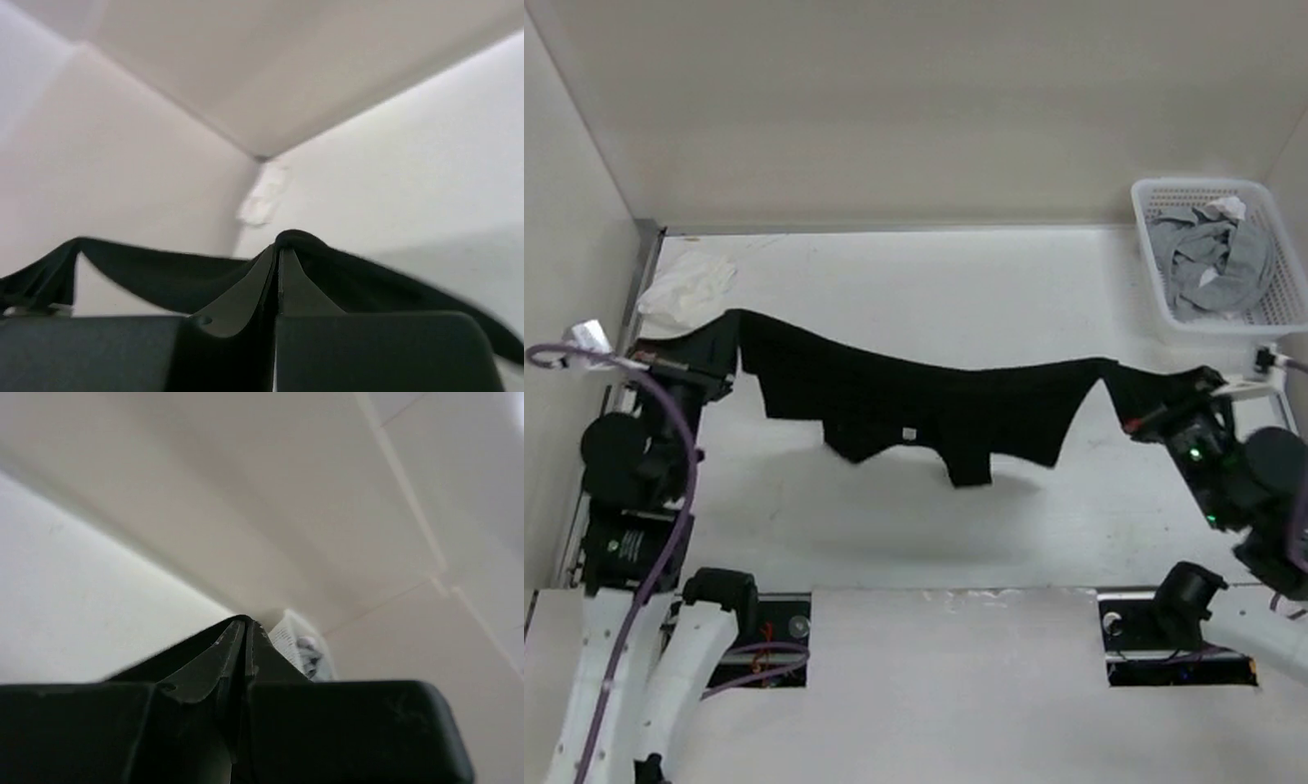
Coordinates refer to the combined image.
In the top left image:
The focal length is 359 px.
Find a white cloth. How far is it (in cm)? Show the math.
Position in the image: (264, 198)
Endpoints: (248, 225), (284, 160)
Size in the image = sqrt((284 - 248)^2 + (225 - 160)^2) = 74 px
Physical size: about 19.7 cm
Distance from the camera = focal length * physical size / size in the image = 359 * 19.7 / 74 = 95.6 cm
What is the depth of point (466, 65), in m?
0.60
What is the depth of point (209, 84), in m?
0.86
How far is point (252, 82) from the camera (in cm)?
81.9
